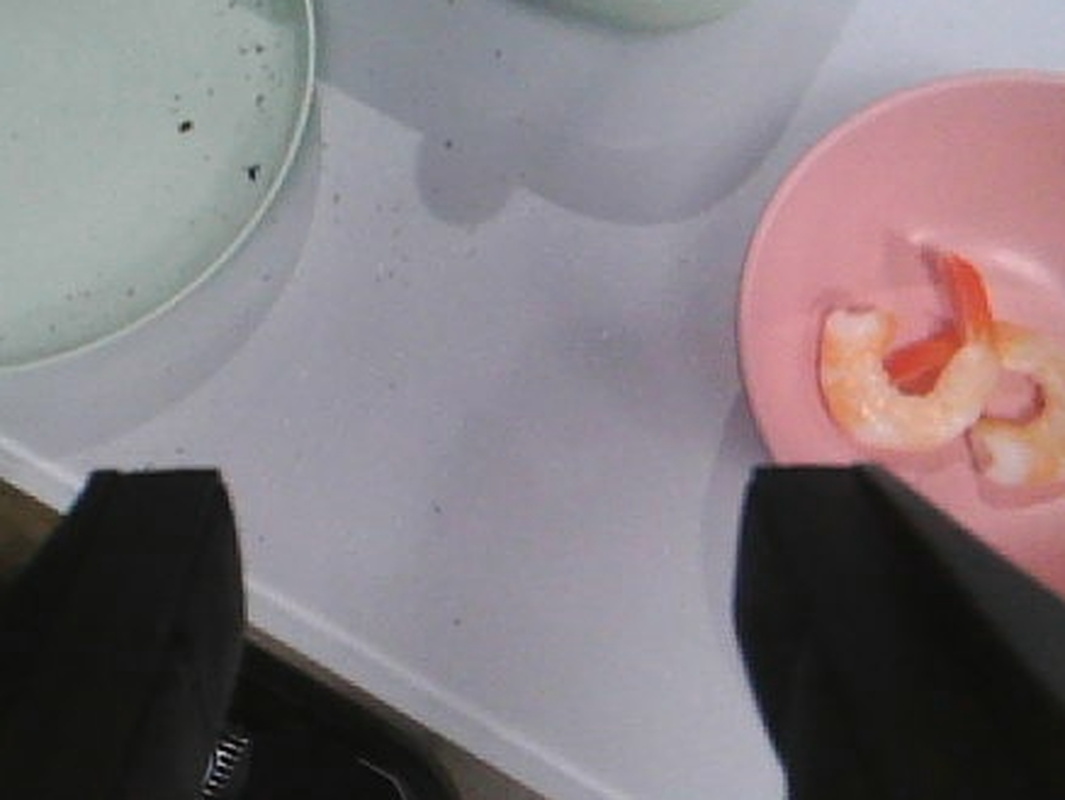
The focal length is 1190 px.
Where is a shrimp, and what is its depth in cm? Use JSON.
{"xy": [1041, 451], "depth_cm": 30.1}
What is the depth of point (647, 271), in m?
0.337
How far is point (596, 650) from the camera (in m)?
0.306
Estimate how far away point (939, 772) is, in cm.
7.5
